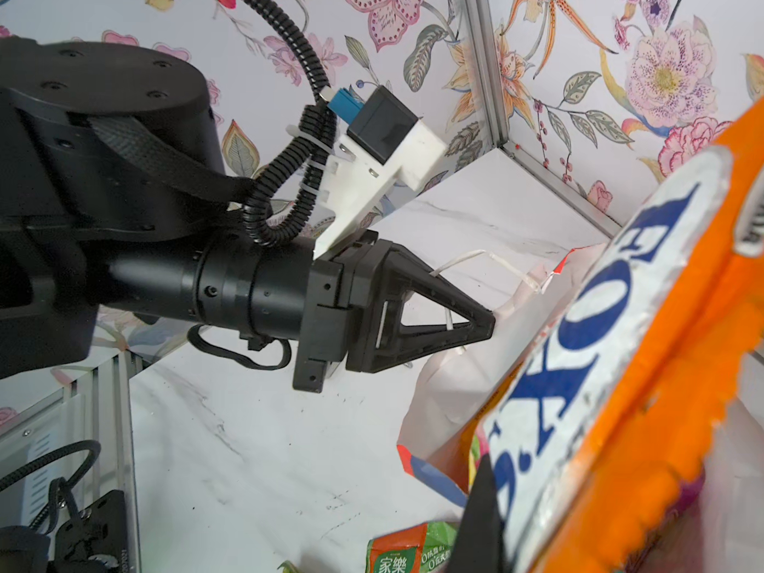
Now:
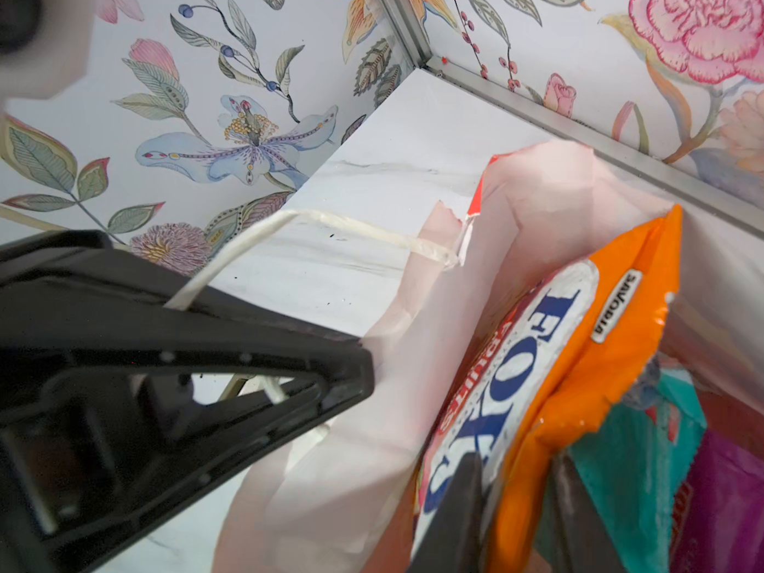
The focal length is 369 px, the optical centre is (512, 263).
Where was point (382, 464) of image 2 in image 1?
[477, 382]
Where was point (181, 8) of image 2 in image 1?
[358, 82]
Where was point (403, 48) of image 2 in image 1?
[488, 130]
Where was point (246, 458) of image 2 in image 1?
[435, 348]
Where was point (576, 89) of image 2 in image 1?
[613, 194]
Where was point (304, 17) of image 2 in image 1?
[429, 99]
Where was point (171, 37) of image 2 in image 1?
hidden
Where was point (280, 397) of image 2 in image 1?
[450, 328]
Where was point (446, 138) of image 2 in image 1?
[509, 205]
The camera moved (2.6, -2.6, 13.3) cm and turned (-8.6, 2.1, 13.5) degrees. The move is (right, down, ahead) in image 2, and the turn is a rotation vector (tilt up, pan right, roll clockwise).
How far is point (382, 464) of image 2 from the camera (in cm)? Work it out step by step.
Match in image 1: (477, 382)
Lens distortion: small, but non-square pixels can throw off triangulation
Depth ≈ 12.9 cm
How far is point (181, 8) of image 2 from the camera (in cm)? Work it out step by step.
Match in image 1: (358, 82)
Lens distortion: small, but non-square pixels can throw off triangulation
Depth ≈ 39.2 cm
